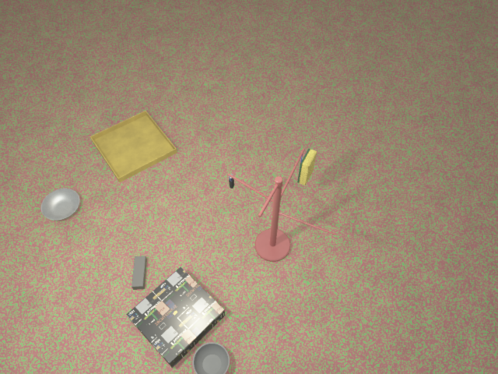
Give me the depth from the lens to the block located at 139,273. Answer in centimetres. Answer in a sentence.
Relative to the camera, the block located at 139,273 sits at a depth of 126 cm.
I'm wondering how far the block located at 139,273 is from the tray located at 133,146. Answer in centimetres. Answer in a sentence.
The block located at 139,273 lies at a distance from the tray located at 133,146 of about 51 cm.
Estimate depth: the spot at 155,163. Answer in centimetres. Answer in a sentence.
The distance from the camera to the spot at 155,163 is 151 cm.
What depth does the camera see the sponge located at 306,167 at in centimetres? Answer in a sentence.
Seen from the camera, the sponge located at 306,167 lies at a depth of 126 cm.
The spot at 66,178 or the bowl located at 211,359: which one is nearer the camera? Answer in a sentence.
Of the spot at 66,178 and the bowl located at 211,359, the shallower in depth is the bowl located at 211,359.
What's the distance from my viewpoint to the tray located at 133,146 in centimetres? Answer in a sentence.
The distance between the lens and the tray located at 133,146 is 156 cm.
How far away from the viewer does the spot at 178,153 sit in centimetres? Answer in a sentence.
The spot at 178,153 sits 154 cm from the camera.
